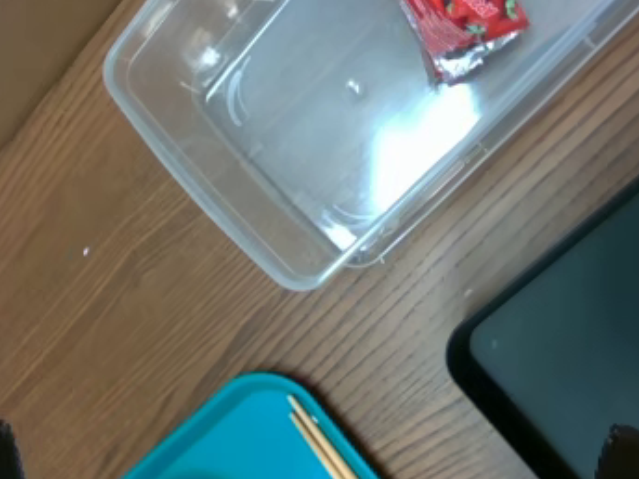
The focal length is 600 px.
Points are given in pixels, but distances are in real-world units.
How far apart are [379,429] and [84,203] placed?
29.0 cm

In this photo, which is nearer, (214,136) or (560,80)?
(560,80)

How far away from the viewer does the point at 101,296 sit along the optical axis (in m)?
0.481

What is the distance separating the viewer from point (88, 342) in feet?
1.592

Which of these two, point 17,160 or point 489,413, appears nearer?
point 489,413

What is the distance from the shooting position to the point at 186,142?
394mm

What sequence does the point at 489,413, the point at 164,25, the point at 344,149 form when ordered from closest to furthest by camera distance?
the point at 164,25 < the point at 489,413 < the point at 344,149

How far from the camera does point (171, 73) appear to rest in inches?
15.55

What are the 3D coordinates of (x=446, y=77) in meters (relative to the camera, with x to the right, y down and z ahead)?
(0.078, -0.100, 0.373)

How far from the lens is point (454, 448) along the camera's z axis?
0.394 meters

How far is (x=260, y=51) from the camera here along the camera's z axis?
1.398 feet

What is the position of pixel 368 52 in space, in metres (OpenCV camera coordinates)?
(0.033, -0.125, 0.402)

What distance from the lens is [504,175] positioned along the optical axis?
1.252 feet

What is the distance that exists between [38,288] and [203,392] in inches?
6.83

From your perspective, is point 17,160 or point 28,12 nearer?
point 28,12

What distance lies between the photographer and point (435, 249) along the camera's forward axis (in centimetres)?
39.6

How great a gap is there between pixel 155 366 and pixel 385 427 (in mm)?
184

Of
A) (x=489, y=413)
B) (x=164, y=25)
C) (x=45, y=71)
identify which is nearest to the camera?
(x=164, y=25)

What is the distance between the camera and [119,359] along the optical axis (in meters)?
0.476

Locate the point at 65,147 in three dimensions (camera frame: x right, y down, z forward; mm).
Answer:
(-208, -76, 489)

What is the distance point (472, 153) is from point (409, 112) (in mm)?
49

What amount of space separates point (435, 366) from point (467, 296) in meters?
0.051

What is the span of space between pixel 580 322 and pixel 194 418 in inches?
10.80
